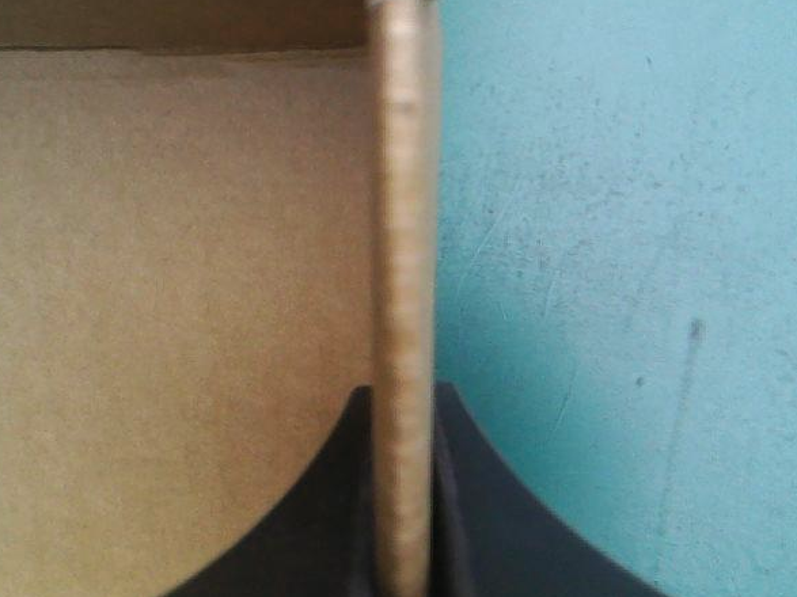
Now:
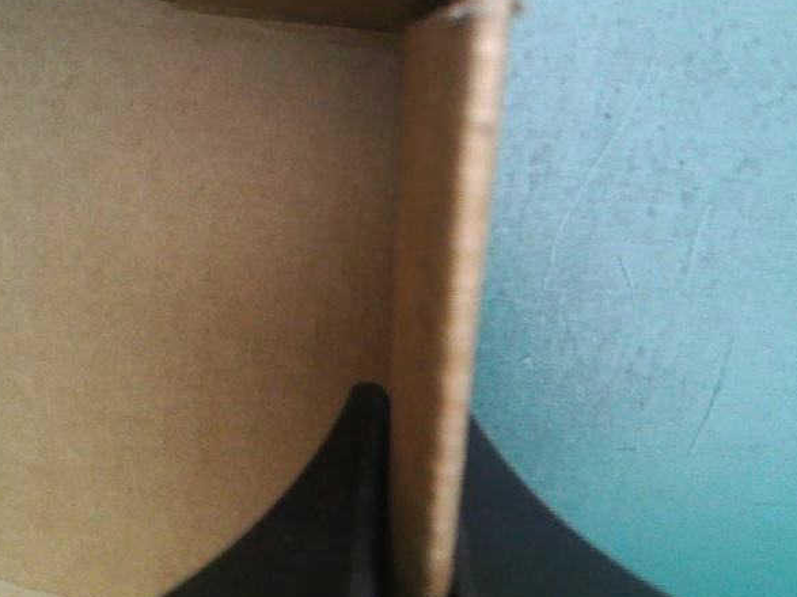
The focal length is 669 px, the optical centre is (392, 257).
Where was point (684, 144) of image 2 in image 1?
[541, 229]
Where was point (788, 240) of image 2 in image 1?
[613, 294]
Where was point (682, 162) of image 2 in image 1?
[539, 241]
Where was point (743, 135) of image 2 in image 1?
[580, 224]
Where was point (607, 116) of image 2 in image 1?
[490, 211]
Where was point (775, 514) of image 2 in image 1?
[611, 495]
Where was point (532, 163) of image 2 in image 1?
[443, 240]
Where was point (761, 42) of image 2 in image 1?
[591, 165]
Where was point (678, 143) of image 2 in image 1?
[536, 229]
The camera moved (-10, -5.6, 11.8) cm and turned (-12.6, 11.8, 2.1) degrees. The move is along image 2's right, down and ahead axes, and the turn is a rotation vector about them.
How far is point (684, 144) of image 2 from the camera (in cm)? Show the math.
Match in image 1: (541, 229)
Lens distortion: small
With the camera's turn undone = (541, 229) rotated by (12.6, -11.8, -2.1) degrees = (399, 77)
Disparity in x = 399 - 684 = -285 px
Pixels from centre = 399 - 392 = 7 px
Depth = (focal length * move right - pixels from centre * move ahead) / disparity = (669 * (-10) - 7 * 11.8) / (-285) = (-6690 - 82.6) / (-285) = -6772.6 / (-285) = 23.8 cm
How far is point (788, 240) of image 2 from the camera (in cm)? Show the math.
Match in image 1: (613, 294)
Lens distortion: small
With the camera's turn undone = (613, 294) rotated by (12.6, -11.8, -2.1) degrees = (468, 142)
Disparity in x = 468 - 788 = -320 px
Pixels from centre = 468 - 392 = 76 px
Depth = (focal length * move right - pixels from centre * move ahead) / disparity = (669 * (-10) - 76 * 11.8) / (-320) = (-6690 - 896.8) / (-320) = -7586.8 / (-320) = 23.7 cm
